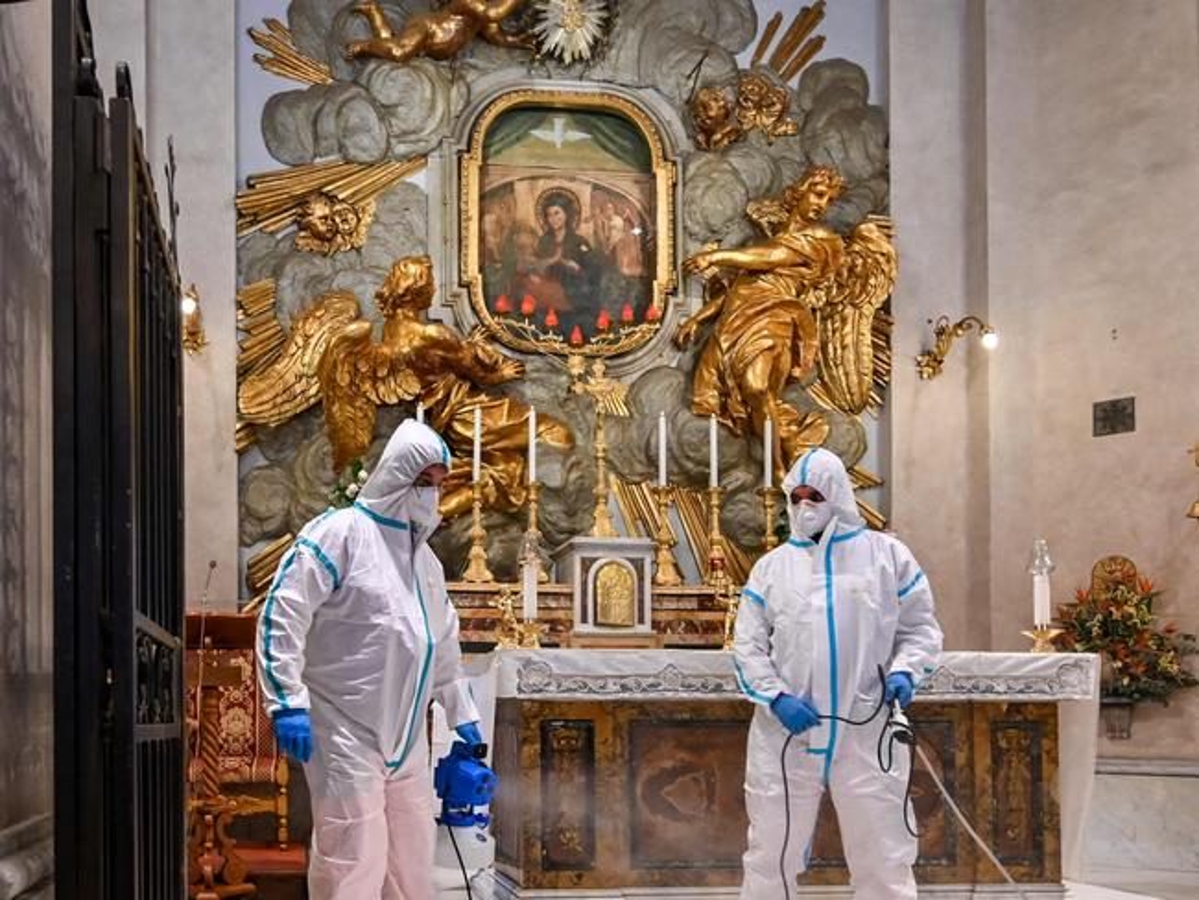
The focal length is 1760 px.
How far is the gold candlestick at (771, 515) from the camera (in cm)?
1071.1
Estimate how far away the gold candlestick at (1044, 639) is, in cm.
834.4
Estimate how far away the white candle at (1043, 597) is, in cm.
832.0
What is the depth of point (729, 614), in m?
10.180
